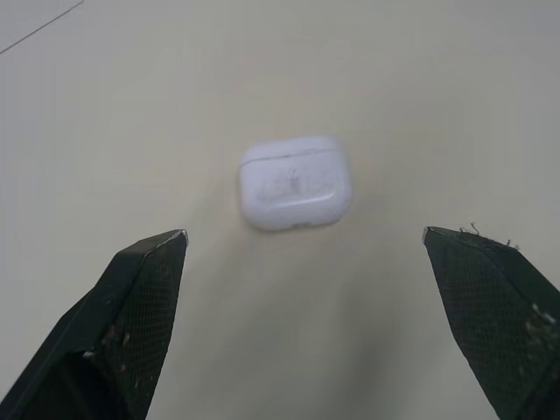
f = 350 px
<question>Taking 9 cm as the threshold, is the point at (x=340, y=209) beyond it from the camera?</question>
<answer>yep</answer>
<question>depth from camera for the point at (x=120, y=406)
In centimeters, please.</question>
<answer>About 6 cm from the camera.</answer>
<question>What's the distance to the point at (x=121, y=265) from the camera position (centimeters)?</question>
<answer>Roughly 7 cm.</answer>
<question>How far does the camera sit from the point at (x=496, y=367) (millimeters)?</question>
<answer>Estimated at 68 mm.</answer>
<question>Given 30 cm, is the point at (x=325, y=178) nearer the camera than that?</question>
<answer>yep</answer>
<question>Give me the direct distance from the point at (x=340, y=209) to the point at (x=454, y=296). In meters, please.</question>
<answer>About 0.06 m, straight-line.</answer>
